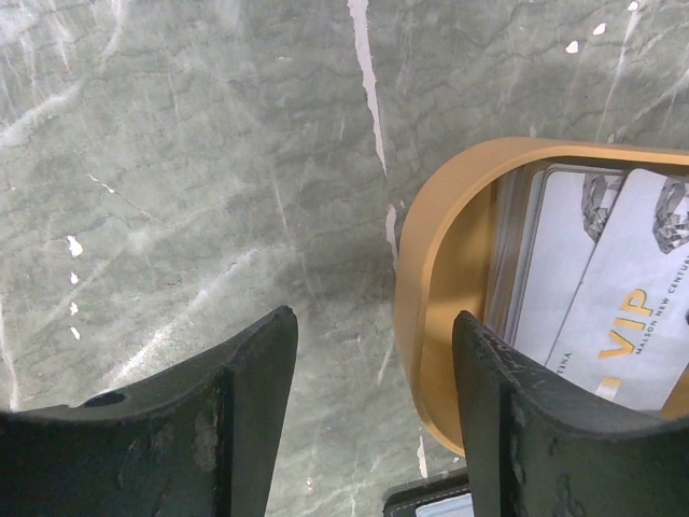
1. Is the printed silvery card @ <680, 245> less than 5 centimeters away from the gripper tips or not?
nope
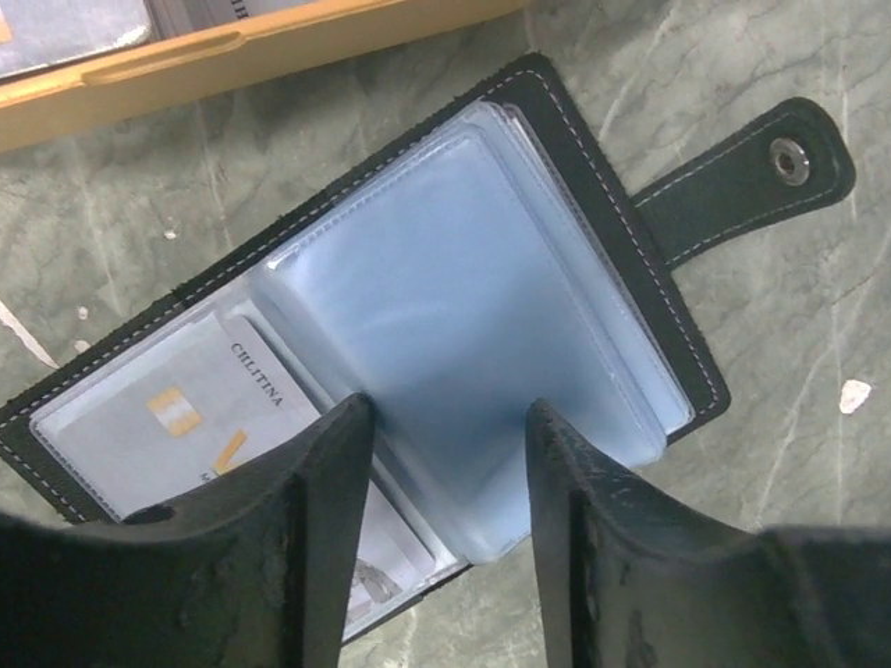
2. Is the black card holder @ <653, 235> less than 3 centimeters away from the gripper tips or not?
nope
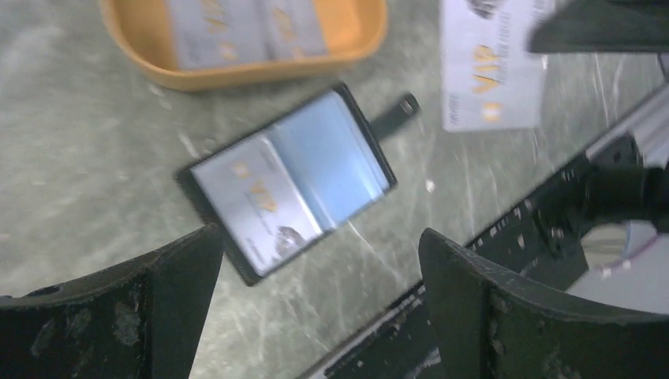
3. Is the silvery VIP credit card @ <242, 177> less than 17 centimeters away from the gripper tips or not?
yep
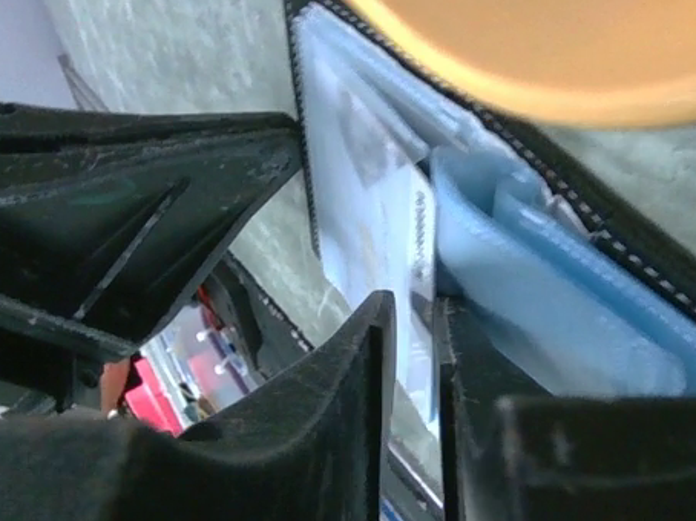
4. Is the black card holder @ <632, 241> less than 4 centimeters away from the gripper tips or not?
nope
